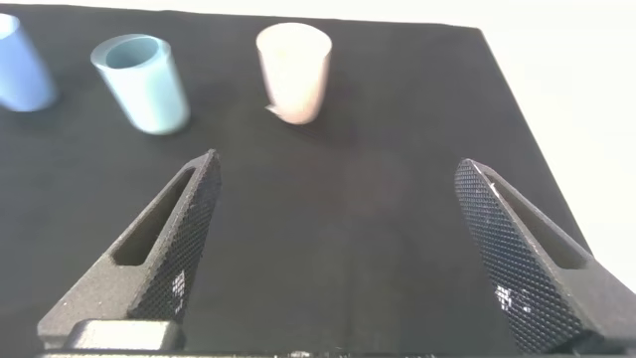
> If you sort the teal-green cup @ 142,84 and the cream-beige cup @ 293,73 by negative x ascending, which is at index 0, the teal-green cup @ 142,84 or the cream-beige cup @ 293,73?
The cream-beige cup.
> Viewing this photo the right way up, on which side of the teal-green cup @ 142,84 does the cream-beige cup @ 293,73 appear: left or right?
Right.
